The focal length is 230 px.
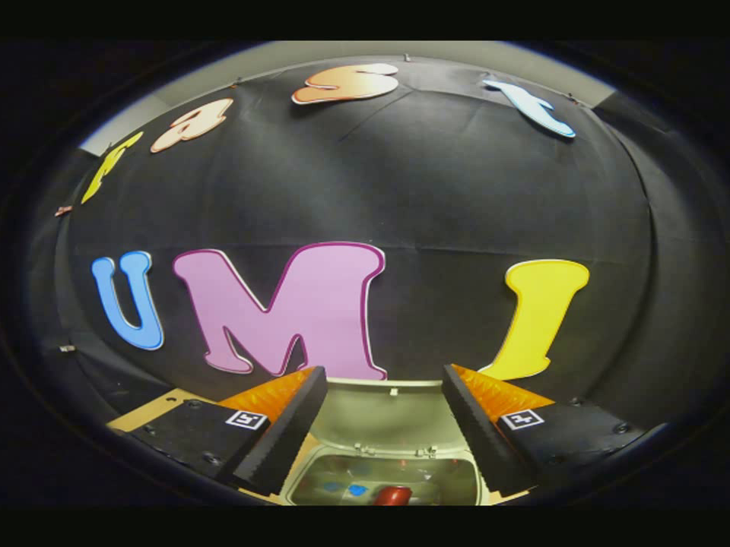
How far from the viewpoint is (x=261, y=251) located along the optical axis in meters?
0.277

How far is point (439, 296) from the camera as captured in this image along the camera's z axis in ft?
0.932

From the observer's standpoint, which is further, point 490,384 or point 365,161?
point 365,161

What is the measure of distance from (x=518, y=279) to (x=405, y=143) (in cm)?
25.8

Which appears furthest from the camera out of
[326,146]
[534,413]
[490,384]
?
[326,146]

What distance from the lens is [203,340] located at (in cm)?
32.1

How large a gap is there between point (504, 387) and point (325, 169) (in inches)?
11.60

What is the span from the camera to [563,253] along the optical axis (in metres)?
0.253

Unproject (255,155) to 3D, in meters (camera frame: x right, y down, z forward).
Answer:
(-0.155, -0.189, 0.243)

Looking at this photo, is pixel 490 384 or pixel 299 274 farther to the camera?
pixel 299 274

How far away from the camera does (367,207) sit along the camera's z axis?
0.861 ft

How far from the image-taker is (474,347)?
0.301 m

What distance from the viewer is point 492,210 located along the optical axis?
0.252m

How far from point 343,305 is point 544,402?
0.255 m

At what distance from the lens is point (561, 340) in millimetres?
288

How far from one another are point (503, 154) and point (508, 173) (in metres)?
0.035

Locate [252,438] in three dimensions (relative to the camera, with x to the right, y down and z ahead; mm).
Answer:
(-43, 65, 51)

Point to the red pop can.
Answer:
(392, 496)
